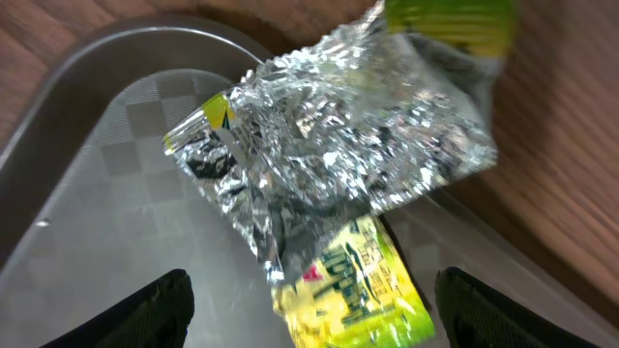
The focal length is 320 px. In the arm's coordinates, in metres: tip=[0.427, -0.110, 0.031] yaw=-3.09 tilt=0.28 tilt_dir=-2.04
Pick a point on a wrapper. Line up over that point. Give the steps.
Wrapper: pixel (344, 130)
Going straight down, the gripper lands at: (305, 268)
Offset right in the image ~ 0.010 m
Offset up in the image ~ 0.048 m
Image right, in the arm's axes = (cos(yaw), sin(yaw)) = (cos(-3.09), sin(-3.09)) = (-0.999, -0.052)
Image up, in the arm's axes = (-sin(yaw), cos(yaw)) = (0.052, -0.999)
Move = offset right * image right + offset up * image up = 0.010 * (-0.999, -0.052) + 0.048 * (0.052, -0.999) = (-0.007, -0.048) m
New position = tip + move = (0.427, -0.110) + (-0.007, -0.048) = (0.420, -0.158) m
Length of the move = sqrt((-0.007)**2 + (-0.048)**2) = 0.049 m
Lined up to begin with (within 0.02 m)? 0.049 >= 0.02, so no
